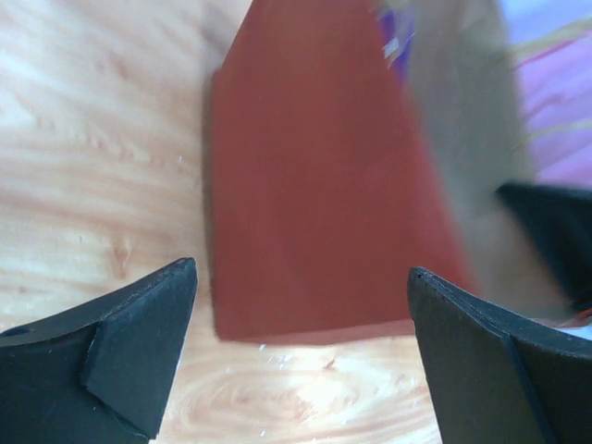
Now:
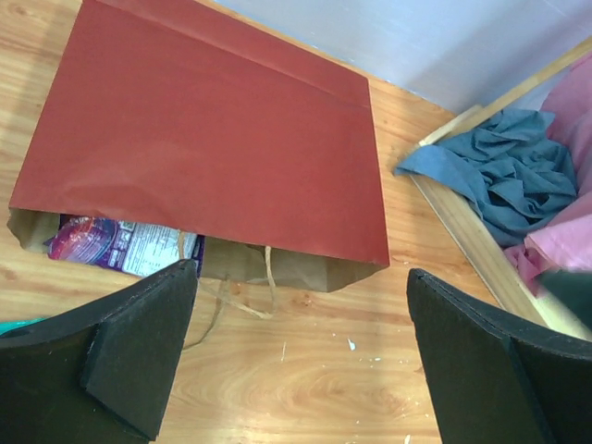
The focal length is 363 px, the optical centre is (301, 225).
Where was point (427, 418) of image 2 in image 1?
[332, 419]
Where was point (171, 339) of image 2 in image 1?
on the gripper
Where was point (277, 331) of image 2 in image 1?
hidden
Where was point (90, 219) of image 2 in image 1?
out of view
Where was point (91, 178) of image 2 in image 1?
out of view
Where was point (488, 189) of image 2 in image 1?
hidden
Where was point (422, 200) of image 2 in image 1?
hidden
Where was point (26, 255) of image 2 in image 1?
out of view
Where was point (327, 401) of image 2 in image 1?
[230, 413]
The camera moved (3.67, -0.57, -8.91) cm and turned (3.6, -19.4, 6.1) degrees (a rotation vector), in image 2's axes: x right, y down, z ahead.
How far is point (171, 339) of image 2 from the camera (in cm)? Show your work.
Same point in image 1: it moves with the camera, so can't triangulate
Depth ≈ 12.2 cm
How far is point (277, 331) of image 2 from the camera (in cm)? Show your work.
Same point in image 1: hidden, so can't triangulate
Depth ≈ 41.7 cm
